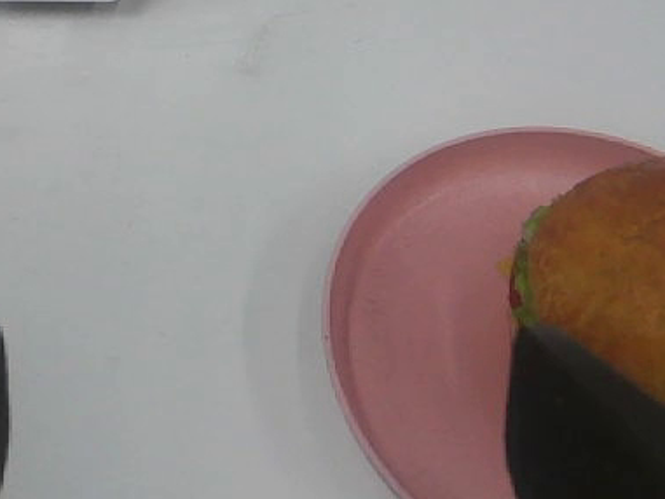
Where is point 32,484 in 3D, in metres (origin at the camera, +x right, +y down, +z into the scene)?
(-0.122, 0.095, 0.359)

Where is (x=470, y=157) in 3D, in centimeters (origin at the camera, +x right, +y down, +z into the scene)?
(6.7, -4.5, 43.2)

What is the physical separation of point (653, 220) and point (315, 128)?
0.676 ft

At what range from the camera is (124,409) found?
0.377m

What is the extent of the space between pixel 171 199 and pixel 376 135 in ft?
0.377

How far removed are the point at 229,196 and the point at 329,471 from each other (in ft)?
0.487

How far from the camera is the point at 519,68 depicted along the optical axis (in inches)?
19.66

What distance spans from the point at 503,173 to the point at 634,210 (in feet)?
0.411

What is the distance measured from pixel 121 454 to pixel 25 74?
0.242 metres

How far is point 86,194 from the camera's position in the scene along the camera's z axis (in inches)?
17.40

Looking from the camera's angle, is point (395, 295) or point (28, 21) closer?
point (395, 295)

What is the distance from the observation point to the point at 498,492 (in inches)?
14.01

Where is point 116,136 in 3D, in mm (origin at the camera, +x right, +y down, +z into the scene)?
(-118, -61, 464)

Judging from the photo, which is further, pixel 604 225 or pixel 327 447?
pixel 327 447

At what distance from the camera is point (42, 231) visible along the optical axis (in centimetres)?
42.9

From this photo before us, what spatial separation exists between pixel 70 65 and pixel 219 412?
23.7cm

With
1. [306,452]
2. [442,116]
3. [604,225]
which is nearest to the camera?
[604,225]

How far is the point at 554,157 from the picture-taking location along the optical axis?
1.433 ft

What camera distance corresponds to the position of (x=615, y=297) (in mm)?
307

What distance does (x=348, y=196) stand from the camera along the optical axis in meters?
0.444

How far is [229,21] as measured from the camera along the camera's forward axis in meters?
0.519

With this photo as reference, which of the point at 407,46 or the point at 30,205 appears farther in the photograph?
the point at 407,46

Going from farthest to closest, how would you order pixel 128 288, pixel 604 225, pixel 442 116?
pixel 442 116
pixel 128 288
pixel 604 225
